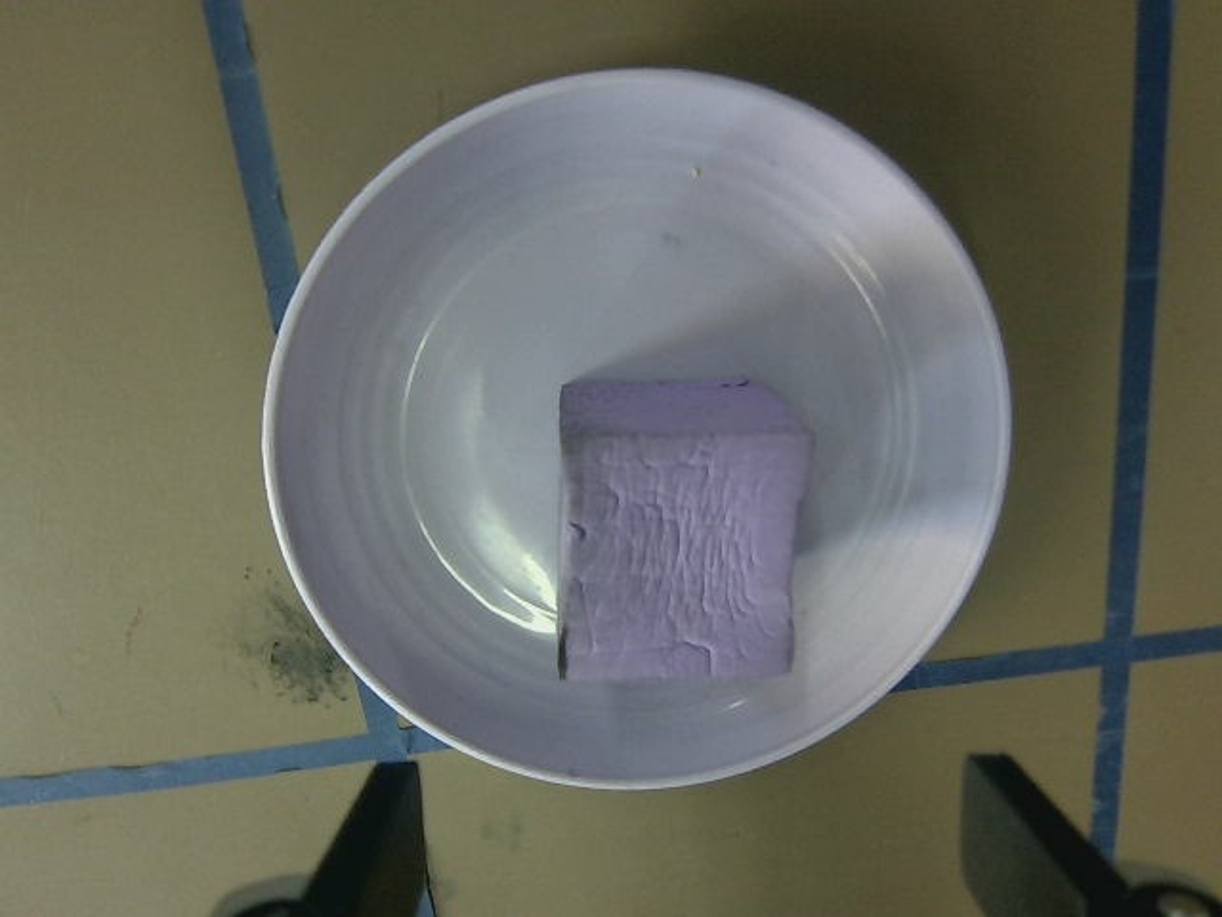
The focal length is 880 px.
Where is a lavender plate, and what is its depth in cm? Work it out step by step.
Position in the image: (380, 554)
Edge pixels: (264, 429), (1011, 429)
Span in pixels = 1011 - 264 = 747 px
True span ≈ 19.5 cm
Depth = focal length · true span / span in pixels = 880 · 19.5 / 747 = 23.0 cm
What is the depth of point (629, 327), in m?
0.246
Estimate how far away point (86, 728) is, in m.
0.277
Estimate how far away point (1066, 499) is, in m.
0.270
